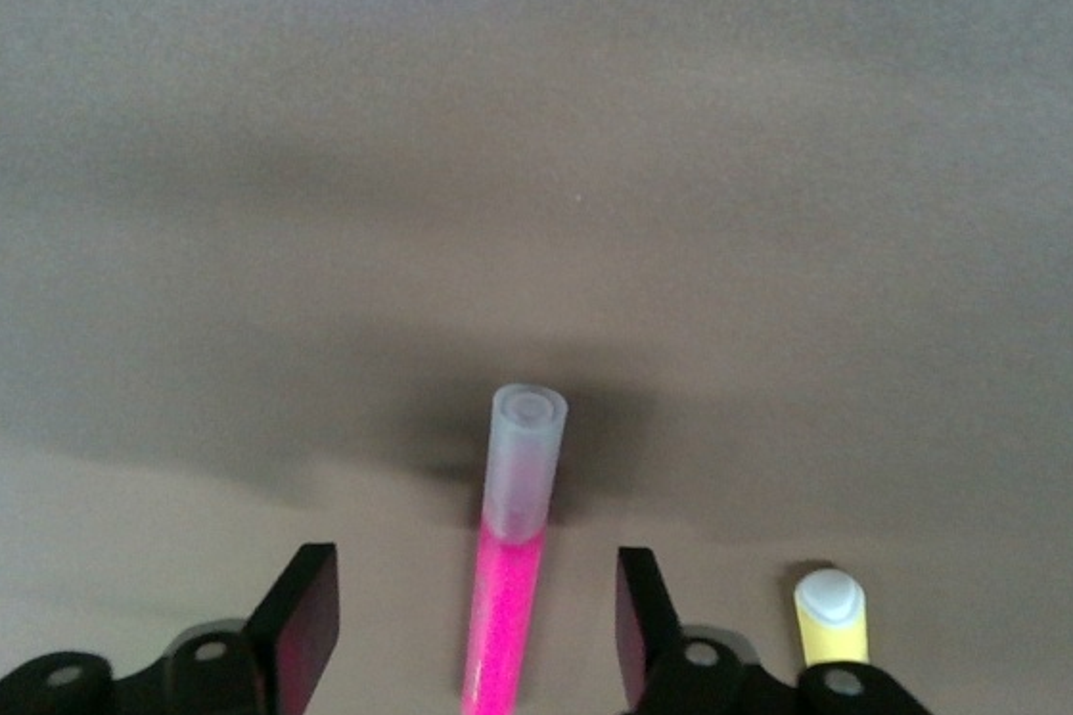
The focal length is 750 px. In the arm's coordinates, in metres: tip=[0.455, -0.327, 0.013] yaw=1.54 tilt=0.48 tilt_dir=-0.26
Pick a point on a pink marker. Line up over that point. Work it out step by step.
Pink marker: pixel (501, 629)
Spot straight below the gripper: (484, 557)
Offset right in the picture ≈ 0.003 m
Offset up in the picture ≈ -0.029 m
Picture right, in the arm's axes = (cos(yaw), sin(yaw)) = (cos(1.54), sin(1.54)) = (0.031, 1.000)
Picture up, in the arm's axes = (-sin(yaw), cos(yaw)) = (-1.000, 0.031)
Move = offset right × picture right + offset up × picture up = 0.003 × (0.031, 1.000) + (-0.029) × (-1.000, 0.031) = (0.029, 0.002) m
New position = tip + move = (0.455, -0.327) + (0.029, 0.002) = (0.484, -0.325) m
Distance to move = √(0.029² + 0.002²) = 0.029 m
Lined up to begin with (within 0.02 m)? 0.029 ≥ 0.02, so no
